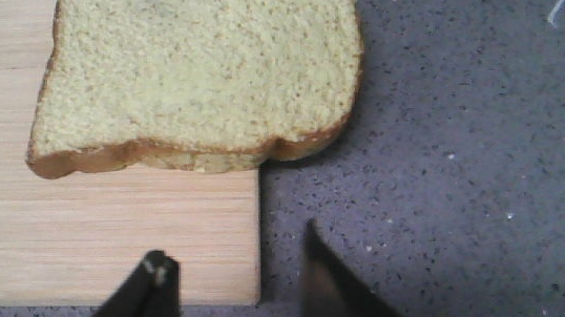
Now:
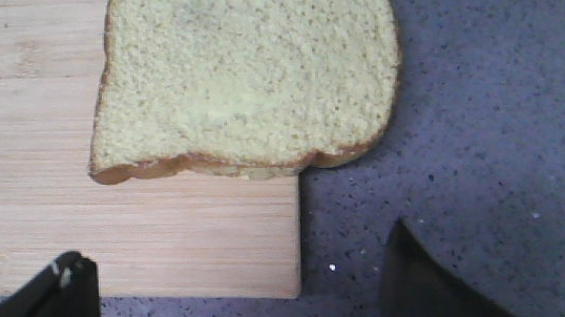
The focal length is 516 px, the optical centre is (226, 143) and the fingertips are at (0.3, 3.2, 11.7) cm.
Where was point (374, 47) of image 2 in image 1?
[335, 37]
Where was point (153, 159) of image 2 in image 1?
[99, 145]
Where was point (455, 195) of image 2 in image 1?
[424, 195]
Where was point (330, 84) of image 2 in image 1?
[291, 71]
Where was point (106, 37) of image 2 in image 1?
[55, 24]
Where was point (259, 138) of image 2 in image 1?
[216, 124]
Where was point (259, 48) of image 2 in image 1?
[217, 36]
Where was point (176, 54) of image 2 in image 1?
[130, 40]
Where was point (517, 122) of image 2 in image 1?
[484, 121]
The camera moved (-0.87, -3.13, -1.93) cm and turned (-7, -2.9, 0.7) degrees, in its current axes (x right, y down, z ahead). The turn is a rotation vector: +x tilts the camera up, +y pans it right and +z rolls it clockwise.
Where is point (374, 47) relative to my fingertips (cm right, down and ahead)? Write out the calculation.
Match in image 1: (335, 37)
Lens distortion: small
With the camera's turn undone = (335, 37) rotated by (7, 2.9, -0.7) degrees = (365, -34)
Disparity in y = -34 − 47 = -81 px
Pixels from centre = -34 − 143 = -177 px
Depth = (focal length × move down − pixels from centre × move ahead) ÷ disparity = (516 × (-3.13) − (-177) × (-1.93)) ÷ (-81) = (-1615.08 − 341.61) ÷ (-81) = -1956.69 ÷ (-81) = 24.2 cm
Right of the camera = (x − centre x) × depth ÷ focal length = (374 − 226) × 24.2 ÷ 516 = 6.9 cm
Down from the camera = (y − centre y) × depth ÷ focal length = (47 − 143) × 24.2 ÷ 516 = -4.5 cm
From the fingertips = (right, down, depth) − fingertips = (6.9, -4.5, 24.2) − (0.3, 3.2, 11.7) = (6.6, -7.7, 12.5) cm
Between the fingers? no
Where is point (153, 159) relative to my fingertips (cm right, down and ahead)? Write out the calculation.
Match in image 1: (99, 145)
Lens distortion: small
With the camera's turn undone = (99, 145) rotated by (7, 2.9, -0.7) degrees = (125, 83)
Disparity in y = 83 − 159 = -76 px
Pixels from centre = 83 − 143 = -60 px
Depth = (focal length × move down − pixels from centre × move ahead) ÷ disparity = (516 × (-3.13) − (-60) × (-1.93)) ÷ (-76) = (-1615.08 − 115.8) ÷ (-76) = -1730.88 ÷ (-76) = 22.8 cm
Right of the camera = (x − centre x) × depth ÷ focal length = (153 − 226) × 22.8 ÷ 516 = -3.2 cm
Down from the camera = (y − centre y) × depth ÷ focal length = (159 − 143) × 22.8 ÷ 516 = 0.7 cm
From the fingertips = (right, down, depth) − fingertips = (-3.2, 0.7, 22.8) − (0.3, 3.2, 11.7) = (-3.5, -2.5, 11.1) cm
Between the fingers? no
